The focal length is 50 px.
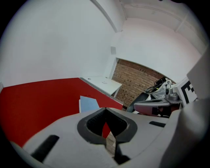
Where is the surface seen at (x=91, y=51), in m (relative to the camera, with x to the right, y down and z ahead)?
(-0.233, -0.576, 0.777)

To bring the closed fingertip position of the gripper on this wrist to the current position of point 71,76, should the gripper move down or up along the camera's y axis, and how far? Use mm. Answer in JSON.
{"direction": "up", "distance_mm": 160}

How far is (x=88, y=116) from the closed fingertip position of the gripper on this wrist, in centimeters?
5.6

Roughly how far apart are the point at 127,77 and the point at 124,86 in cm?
29.3

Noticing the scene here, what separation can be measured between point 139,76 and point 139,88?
368 mm

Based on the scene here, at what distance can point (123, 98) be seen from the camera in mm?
1532

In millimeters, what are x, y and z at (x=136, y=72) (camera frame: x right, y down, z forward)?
(901, -321, 1257)

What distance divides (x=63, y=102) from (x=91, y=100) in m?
0.22

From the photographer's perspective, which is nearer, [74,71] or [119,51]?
[74,71]

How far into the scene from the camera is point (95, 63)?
97.9cm

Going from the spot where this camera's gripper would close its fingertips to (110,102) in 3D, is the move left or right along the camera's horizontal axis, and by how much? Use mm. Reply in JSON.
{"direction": "right", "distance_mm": 52}

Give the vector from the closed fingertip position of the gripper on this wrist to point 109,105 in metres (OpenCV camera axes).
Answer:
(0.034, 0.145, 0.314)

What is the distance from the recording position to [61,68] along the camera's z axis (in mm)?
497

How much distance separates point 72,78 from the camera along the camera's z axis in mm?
680

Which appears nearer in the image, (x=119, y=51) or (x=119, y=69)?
(x=119, y=51)

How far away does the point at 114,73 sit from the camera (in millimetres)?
1591

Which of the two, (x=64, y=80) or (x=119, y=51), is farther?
(x=119, y=51)

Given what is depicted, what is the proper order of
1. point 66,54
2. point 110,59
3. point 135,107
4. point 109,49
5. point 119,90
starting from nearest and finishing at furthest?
point 135,107, point 66,54, point 109,49, point 110,59, point 119,90

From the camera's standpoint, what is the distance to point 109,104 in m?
0.45

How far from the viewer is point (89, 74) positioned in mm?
979

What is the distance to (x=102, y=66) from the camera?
1.22m

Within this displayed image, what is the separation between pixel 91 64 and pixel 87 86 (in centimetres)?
49.9

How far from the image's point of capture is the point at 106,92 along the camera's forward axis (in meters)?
0.65

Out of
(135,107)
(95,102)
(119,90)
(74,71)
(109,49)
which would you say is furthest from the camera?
(119,90)

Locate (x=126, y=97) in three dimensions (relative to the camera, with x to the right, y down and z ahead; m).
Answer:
(0.681, 0.428, 1.476)

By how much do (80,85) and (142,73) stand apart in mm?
1513

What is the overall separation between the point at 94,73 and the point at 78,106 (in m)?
0.86
